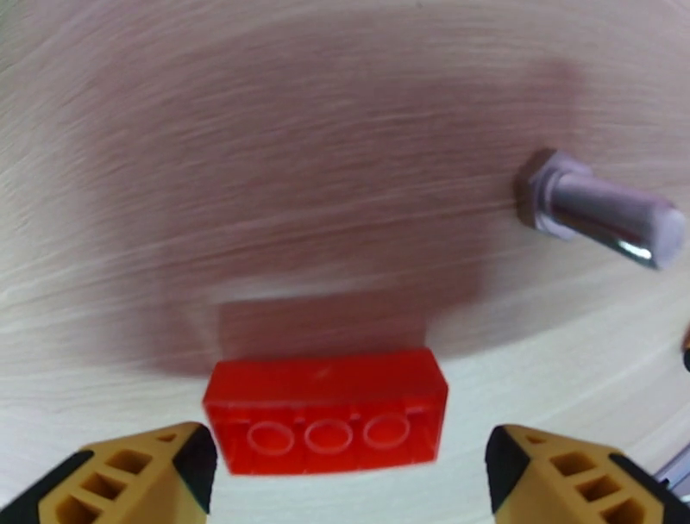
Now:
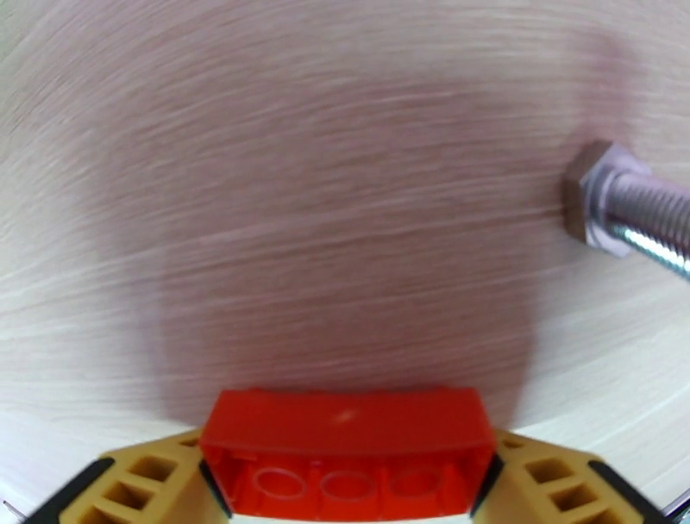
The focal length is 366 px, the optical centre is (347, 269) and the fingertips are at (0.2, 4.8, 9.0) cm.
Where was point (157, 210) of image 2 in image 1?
[184, 204]
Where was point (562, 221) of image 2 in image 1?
[516, 212]
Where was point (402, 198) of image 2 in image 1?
[391, 195]
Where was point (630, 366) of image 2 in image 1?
[587, 336]
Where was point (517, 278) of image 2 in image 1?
[481, 258]
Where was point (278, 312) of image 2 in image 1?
[287, 288]
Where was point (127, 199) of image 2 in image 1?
[156, 194]
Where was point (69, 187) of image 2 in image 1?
[96, 182]
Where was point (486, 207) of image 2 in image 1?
[457, 201]
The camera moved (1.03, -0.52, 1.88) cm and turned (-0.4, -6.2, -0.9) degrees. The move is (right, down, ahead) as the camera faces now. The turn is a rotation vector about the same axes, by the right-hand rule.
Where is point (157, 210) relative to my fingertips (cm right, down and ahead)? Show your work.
In image 1: (184, 204)
Lens distortion: too large to triangulate
Depth ≈ 7.3 cm
Right of the camera ≈ -4.3 cm
Down from the camera ≈ -1.3 cm
Offset = (right, down, depth) - fingertips = (-4.3, -1.3, 7.3) - (0.2, 4.8, 9.0) = (-4.5, -6.1, -1.7) cm
Between the fingers? no
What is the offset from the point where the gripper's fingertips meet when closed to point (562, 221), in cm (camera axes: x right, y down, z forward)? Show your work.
In image 1: (516, 212)
Lens distortion: too large to triangulate
Depth ≈ 7.2 cm
Right of the camera ≈ 4.9 cm
Down from the camera ≈ -1.1 cm
Offset = (right, down, depth) - fingertips = (4.9, -1.1, 7.2) - (0.2, 4.8, 9.0) = (4.7, -5.9, -1.8) cm
Between the fingers? no
